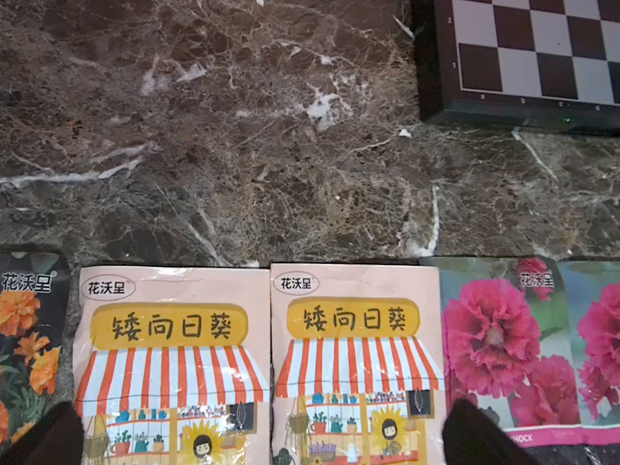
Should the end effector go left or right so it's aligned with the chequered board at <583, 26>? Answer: For the chequered board at <583, 26>, it's right.
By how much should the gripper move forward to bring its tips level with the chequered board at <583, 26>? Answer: The chequered board at <583, 26>: 10.4 inches.
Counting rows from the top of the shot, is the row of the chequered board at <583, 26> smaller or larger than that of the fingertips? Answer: The row number is smaller for the chequered board at <583, 26>.
